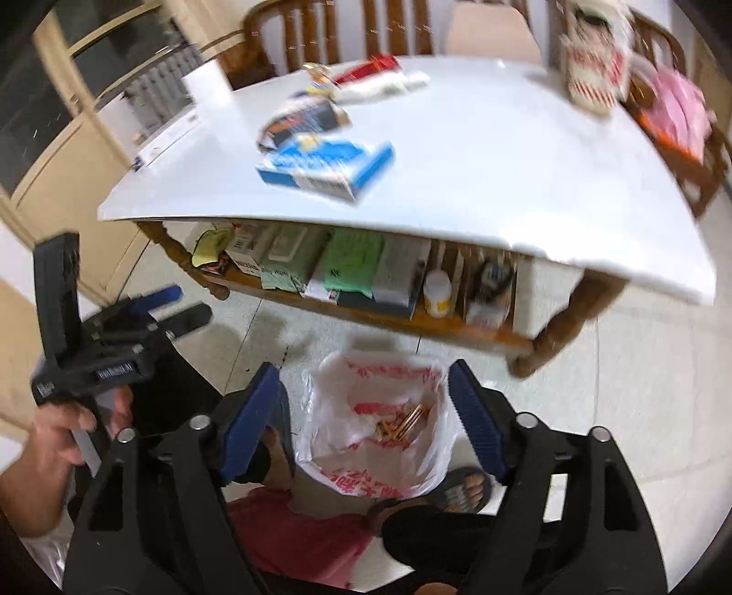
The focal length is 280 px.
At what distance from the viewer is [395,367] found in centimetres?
46.4

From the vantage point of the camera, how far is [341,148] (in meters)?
0.20

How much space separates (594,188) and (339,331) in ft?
2.14

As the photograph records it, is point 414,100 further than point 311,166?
Yes

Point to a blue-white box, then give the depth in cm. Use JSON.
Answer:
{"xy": [327, 167], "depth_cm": 19.2}

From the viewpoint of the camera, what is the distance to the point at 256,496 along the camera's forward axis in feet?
1.40

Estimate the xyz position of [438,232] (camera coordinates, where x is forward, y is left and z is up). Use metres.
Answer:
(0.182, -0.048, 0.042)

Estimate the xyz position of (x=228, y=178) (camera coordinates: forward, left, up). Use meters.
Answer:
(0.280, 0.161, 0.135)

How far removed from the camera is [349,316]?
57.6 centimetres

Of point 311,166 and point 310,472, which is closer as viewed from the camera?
point 311,166

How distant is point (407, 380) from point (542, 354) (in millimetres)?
254

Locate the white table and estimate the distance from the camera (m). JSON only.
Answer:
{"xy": [481, 160], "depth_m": 0.200}

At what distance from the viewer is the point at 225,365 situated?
75.2 cm

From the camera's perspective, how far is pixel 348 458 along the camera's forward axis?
0.46 metres

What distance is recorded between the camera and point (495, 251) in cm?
17.8

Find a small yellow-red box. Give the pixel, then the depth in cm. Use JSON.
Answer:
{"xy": [403, 424], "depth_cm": 53.0}

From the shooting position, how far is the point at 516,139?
20.8 cm

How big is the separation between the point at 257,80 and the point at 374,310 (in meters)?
1.48

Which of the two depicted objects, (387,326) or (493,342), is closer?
(493,342)

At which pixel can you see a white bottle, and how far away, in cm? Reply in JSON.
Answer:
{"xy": [437, 293], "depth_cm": 44.8}

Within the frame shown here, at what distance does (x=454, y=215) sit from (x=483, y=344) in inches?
14.53
